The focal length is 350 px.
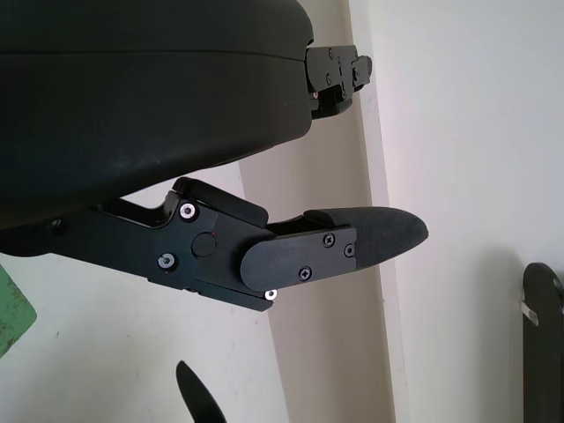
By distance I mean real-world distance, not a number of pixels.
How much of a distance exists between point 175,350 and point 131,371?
58mm

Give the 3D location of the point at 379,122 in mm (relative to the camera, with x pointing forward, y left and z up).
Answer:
(432, -123, 107)

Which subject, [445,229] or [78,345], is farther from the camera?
[445,229]

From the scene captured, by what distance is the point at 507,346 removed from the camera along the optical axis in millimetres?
480

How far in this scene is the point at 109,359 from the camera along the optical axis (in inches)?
9.73

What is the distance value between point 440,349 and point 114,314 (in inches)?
17.73

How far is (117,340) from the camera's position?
0.26 m

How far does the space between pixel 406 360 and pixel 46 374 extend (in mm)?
470

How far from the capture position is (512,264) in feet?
1.48

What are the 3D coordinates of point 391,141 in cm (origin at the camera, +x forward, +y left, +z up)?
(44.3, -14.2, 8.6)

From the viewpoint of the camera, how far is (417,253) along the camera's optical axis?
0.47 metres

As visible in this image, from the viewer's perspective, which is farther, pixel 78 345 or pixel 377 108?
pixel 377 108

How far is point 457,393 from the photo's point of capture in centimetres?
51.3

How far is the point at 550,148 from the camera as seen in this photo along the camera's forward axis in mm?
417

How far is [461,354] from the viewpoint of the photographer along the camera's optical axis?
496 millimetres

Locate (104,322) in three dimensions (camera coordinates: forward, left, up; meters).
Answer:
(0.248, 0.128, -0.083)

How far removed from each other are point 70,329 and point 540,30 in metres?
0.55

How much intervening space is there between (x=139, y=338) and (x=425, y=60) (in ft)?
1.41

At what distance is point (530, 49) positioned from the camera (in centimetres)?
39.9

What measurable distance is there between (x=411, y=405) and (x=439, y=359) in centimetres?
9.3
